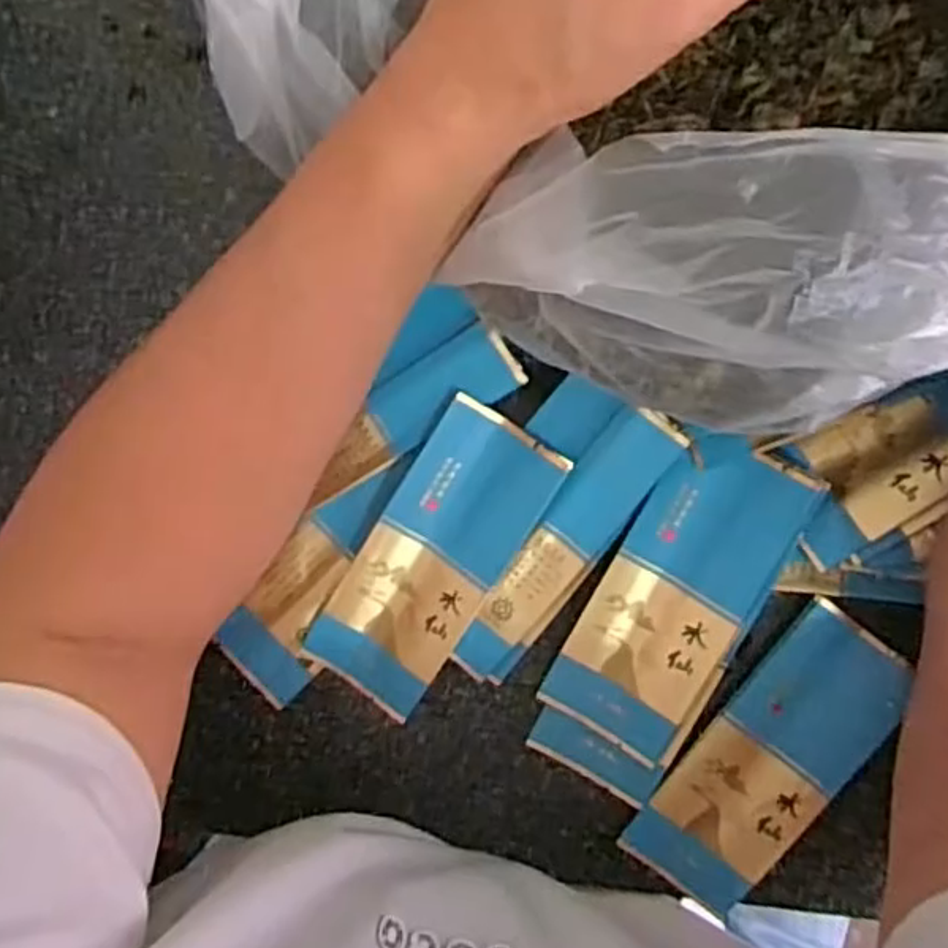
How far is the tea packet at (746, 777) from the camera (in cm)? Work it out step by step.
Opposite edges: (875, 637), (670, 883)
Physical size ≈ 12.8 cm
Apparent size = √((875 − 670)² + (883 − 637)²) = 320 px
Focal length ≈ 930 px
Distance from the camera = focal length × physical size ÷ apparent size = 930 × 12.8 ÷ 320 = 37.2 cm
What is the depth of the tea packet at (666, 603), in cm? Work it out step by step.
Opposite edges: (765, 455), (604, 737)
Physical size ≈ 12.8 cm
Apparent size = √((765 − 604)² + (737 − 455)²) = 325 px
Distance from the camera = focal length × physical size ÷ apparent size = 930 × 12.8 ÷ 325 = 36.6 cm
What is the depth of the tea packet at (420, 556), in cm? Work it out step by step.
Opposite edges: (519, 427), (351, 685)
Physical size ≈ 12.6 cm
Apparent size = √((519 − 351)² + (685 − 427)²) = 308 px
Distance from the camera = focal length × physical size ÷ apparent size = 930 × 12.6 ÷ 308 = 38.0 cm
